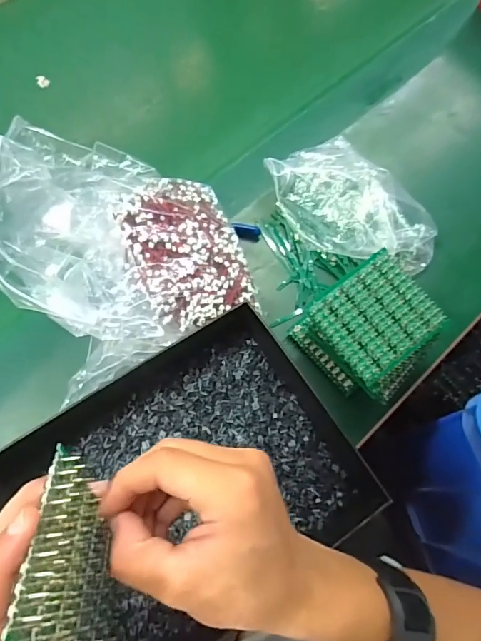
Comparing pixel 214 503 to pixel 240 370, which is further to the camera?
pixel 240 370

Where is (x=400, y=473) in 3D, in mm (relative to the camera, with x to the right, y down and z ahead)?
(271, 260, 755)

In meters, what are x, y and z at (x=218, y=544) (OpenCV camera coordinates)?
(-0.010, 0.102, 0.202)

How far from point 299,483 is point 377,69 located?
1.600 feet

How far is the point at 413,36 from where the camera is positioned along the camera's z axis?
57.8 cm

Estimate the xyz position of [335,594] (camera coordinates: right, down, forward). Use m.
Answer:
(0.049, 0.142, 0.230)

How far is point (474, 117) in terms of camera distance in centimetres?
57.4

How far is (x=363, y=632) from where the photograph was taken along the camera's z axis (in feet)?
0.767

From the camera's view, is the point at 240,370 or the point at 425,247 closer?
the point at 240,370

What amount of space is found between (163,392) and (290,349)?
0.132 metres

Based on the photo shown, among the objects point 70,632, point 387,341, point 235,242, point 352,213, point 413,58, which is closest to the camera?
point 70,632

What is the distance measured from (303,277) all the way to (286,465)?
0.185m

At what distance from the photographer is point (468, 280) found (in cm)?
46.6

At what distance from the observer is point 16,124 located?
0.442 meters

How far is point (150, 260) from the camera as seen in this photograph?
0.364m

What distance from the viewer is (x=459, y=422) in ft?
1.645

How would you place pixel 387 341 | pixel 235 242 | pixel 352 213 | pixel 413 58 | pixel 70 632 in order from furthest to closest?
pixel 413 58
pixel 352 213
pixel 235 242
pixel 387 341
pixel 70 632

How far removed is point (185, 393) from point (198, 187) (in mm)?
196

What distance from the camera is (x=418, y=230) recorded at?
0.454 m

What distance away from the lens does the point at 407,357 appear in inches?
14.34

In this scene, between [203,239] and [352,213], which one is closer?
[203,239]

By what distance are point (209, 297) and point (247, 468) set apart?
18.8cm

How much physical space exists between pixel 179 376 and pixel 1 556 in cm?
21.3
